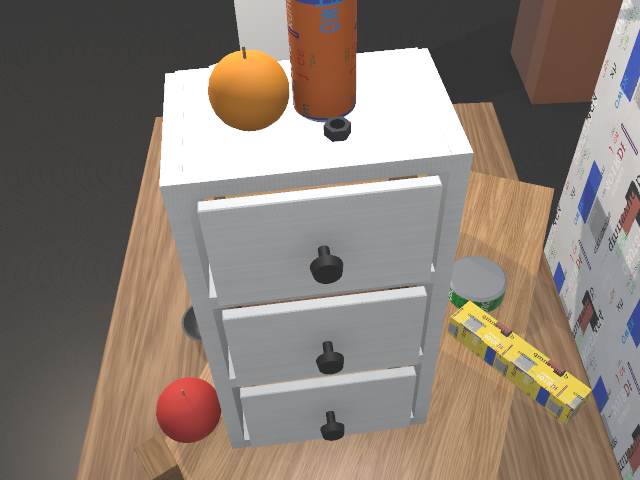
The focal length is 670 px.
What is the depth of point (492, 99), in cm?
283.3
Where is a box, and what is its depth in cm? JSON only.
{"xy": [519, 362], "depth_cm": 85.4}
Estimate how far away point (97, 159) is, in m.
2.645
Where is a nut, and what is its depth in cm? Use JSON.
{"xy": [337, 128], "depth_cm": 54.9}
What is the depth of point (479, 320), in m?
0.900
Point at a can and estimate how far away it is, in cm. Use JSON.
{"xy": [477, 283], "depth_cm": 94.8}
